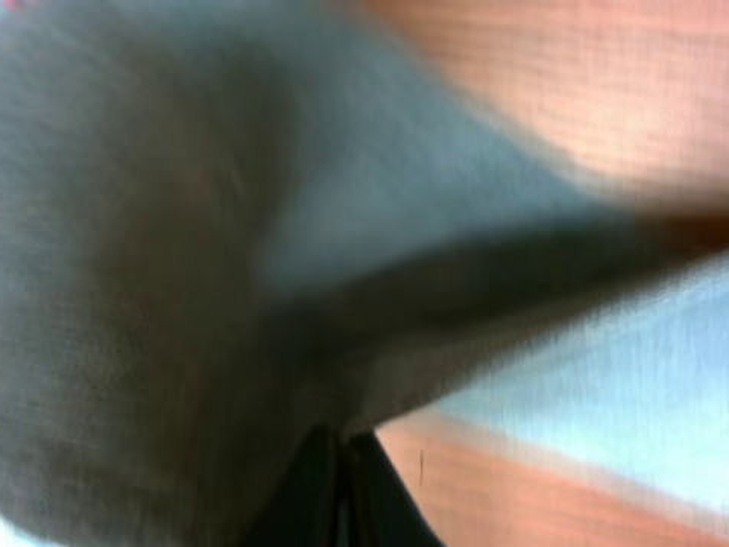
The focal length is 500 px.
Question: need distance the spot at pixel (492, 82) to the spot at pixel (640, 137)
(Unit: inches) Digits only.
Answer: 1.6

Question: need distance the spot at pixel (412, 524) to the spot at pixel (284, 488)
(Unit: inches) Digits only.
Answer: 0.7

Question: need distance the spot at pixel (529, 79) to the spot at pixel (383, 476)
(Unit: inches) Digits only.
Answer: 4.2

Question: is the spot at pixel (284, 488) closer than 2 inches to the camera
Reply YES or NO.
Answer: NO

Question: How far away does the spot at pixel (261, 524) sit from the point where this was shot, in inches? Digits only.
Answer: 2.3

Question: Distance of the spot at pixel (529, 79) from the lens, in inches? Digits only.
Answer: 5.1

